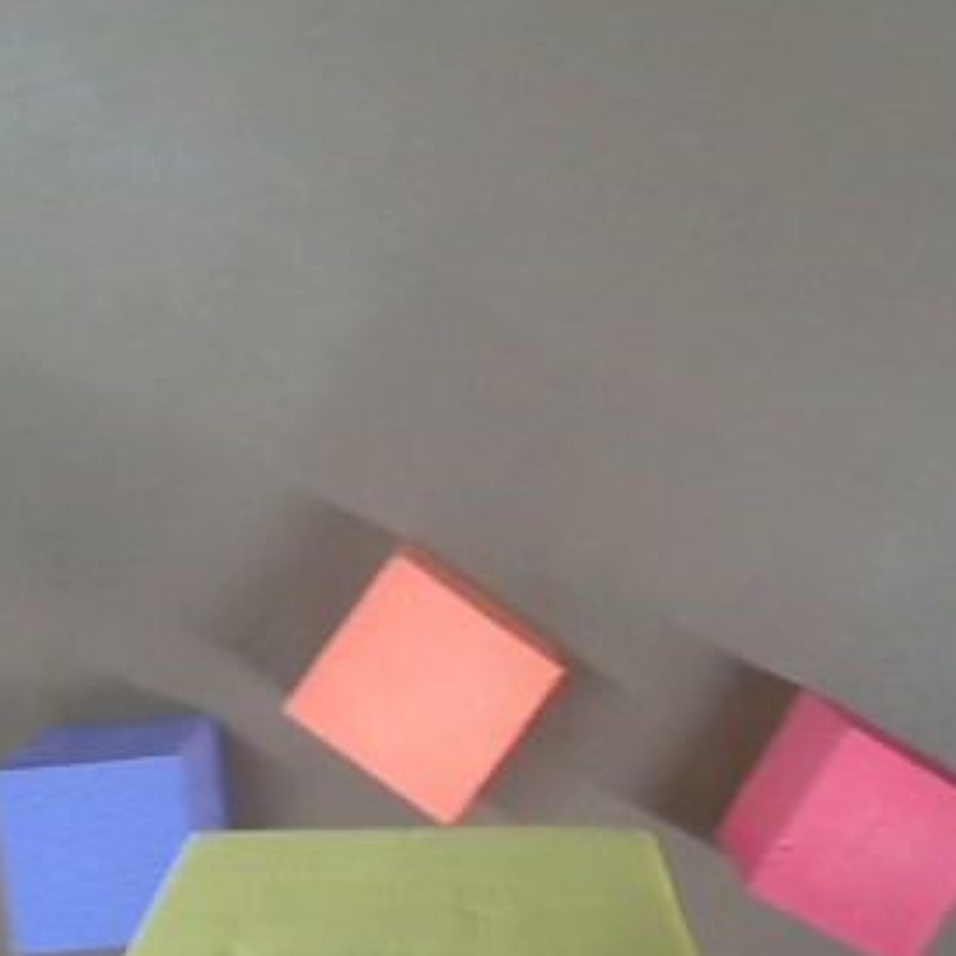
**To line the orange block @ column 432, row 677 up vertically with the red block @ column 845, row 831 in the picture, must the orange block @ column 432, row 677 slide to the left?**
No

**If the red block @ column 845, row 831 slid into the orange block @ column 432, row 677, which way would the orange block @ column 432, row 677 get knocked from the camera's view, left or right?**
Left

